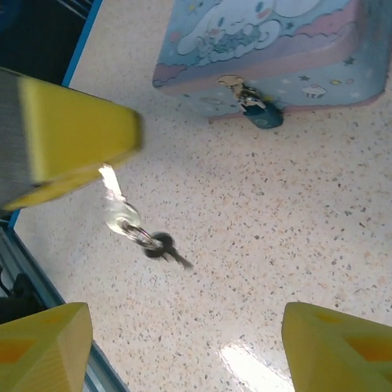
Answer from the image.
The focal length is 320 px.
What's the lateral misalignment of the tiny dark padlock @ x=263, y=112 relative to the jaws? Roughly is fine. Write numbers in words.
Sixty-three millimetres right.
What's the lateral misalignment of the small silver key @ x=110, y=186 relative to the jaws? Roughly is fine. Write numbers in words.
Thirty millimetres left.
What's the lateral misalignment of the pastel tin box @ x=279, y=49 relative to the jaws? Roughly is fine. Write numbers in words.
Fifty-eight millimetres right.
